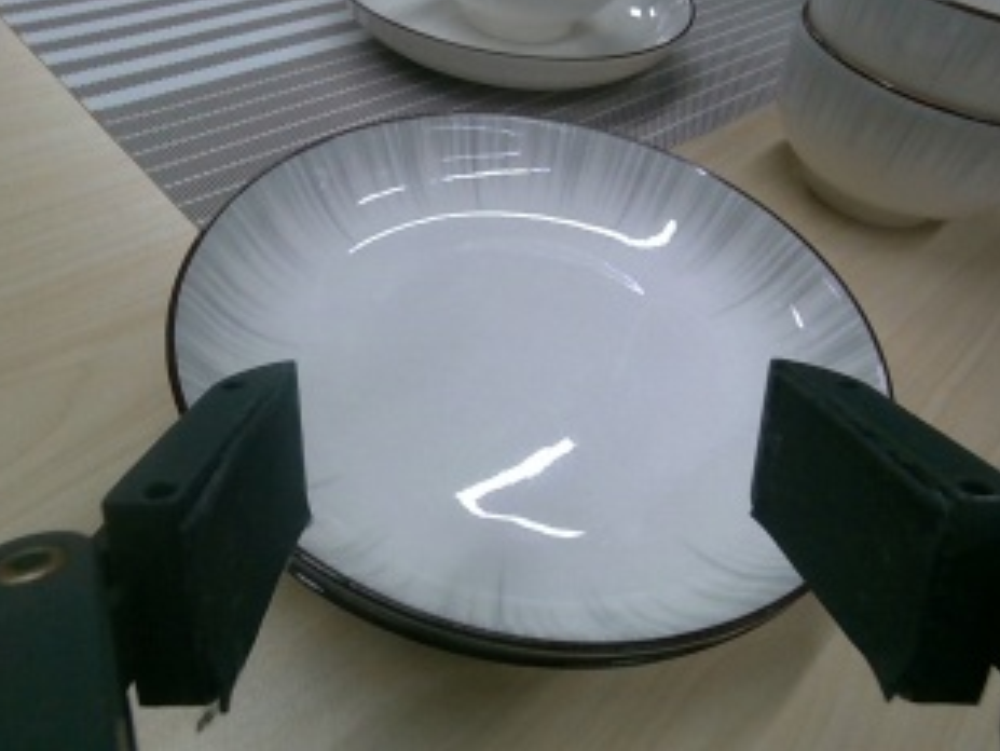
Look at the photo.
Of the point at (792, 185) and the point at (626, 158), the point at (792, 185) is lower.
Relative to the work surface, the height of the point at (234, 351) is 1 inch.
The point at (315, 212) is 1 inch above the work surface.
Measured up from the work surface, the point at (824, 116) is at 2 inches.
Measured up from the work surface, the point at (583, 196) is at 1 inch.
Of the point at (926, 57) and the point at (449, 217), the point at (449, 217) is lower.
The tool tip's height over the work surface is 3 inches.
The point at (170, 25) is 0 inches above the work surface.
